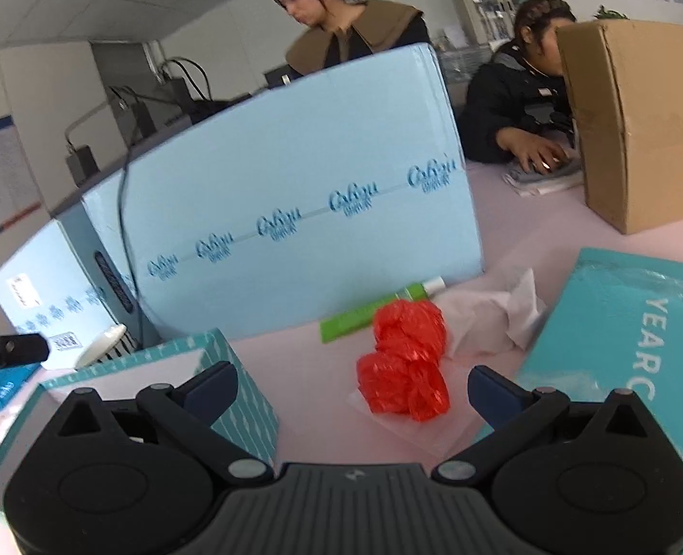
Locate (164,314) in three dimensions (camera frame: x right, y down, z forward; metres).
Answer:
(-0.248, 0.051, 0.456)

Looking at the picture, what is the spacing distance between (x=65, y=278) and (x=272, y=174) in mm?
402

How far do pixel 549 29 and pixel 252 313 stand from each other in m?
0.972

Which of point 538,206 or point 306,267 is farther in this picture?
point 538,206

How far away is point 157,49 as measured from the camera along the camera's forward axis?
10.229ft

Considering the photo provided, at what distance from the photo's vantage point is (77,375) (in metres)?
0.301

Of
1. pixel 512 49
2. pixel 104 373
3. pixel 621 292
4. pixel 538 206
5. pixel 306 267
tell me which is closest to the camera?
pixel 621 292

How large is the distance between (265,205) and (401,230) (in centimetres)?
14.9

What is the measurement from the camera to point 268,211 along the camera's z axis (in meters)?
0.375

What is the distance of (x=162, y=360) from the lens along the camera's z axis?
28.3cm

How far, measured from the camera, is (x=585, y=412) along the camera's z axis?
70mm

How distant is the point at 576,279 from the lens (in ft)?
0.947

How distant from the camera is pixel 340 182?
1.169 feet

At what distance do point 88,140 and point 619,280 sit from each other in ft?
10.578

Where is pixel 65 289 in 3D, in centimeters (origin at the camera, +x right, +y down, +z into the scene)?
(-46.0, 1.8, 46.5)

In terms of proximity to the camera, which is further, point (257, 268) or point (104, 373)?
point (257, 268)

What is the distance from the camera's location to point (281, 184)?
0.361 meters

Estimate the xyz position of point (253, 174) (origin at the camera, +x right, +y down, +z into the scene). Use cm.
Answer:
(-9.3, -10.8, 35.7)

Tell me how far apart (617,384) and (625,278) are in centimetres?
13.0

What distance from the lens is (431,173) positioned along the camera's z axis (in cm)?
34.6

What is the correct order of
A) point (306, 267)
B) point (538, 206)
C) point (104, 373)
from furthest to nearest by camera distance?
1. point (538, 206)
2. point (306, 267)
3. point (104, 373)

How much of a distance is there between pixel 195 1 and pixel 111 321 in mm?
3723

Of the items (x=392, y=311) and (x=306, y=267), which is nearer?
(x=392, y=311)
